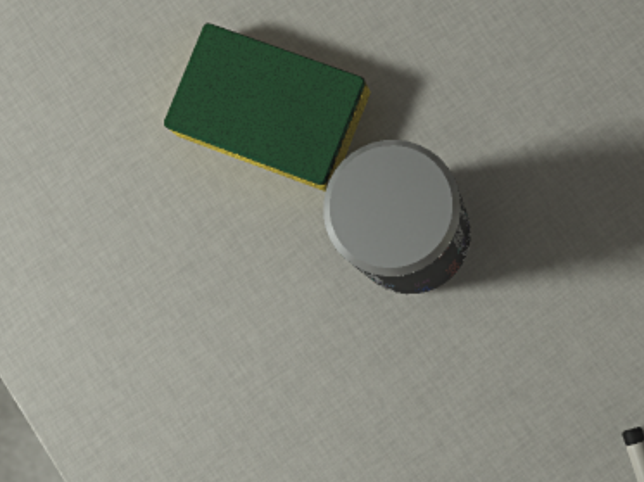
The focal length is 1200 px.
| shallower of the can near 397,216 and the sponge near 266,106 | The can |
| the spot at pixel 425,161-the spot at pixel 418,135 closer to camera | The spot at pixel 425,161 |
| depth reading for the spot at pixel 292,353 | 748 millimetres |
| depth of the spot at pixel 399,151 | 641 millimetres |
